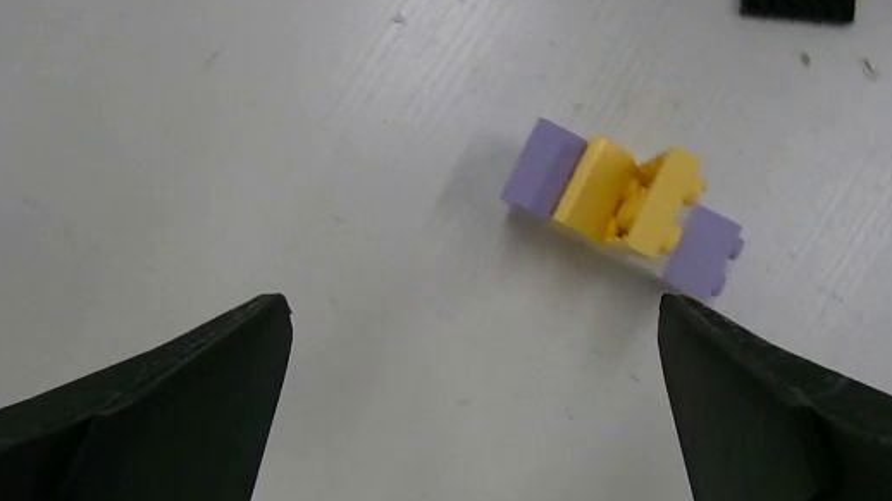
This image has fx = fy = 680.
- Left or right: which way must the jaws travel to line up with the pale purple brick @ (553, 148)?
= right
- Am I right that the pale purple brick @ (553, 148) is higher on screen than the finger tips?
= yes
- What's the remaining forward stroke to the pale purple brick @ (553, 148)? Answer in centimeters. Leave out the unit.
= 9.1
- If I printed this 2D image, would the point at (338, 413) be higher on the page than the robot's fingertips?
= no
